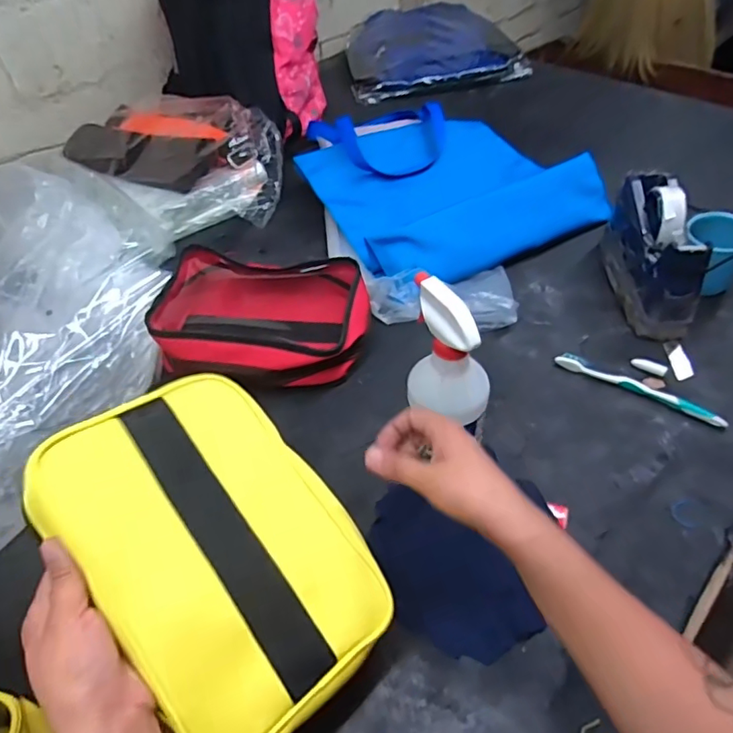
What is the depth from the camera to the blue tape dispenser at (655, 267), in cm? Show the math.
Edges: (655, 172), (655, 340)
True size parallel to the image plane: about 21.2 cm
Apparent size = 340 - 172 = 168 px
Focal length: about 530 px
Depth = focal length * true size / apparent size = 530 * 21.2 / 168 = 66.9 cm
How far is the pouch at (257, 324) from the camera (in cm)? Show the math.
Edges: (148, 310), (368, 327)
True size parallel to the image plane: about 27.5 cm
Apparent size = sqrt((368 - 148)^2 + (327 - 310)^2) = 221 px
Depth = focal length * true size / apparent size = 530 * 27.5 / 221 = 66.0 cm
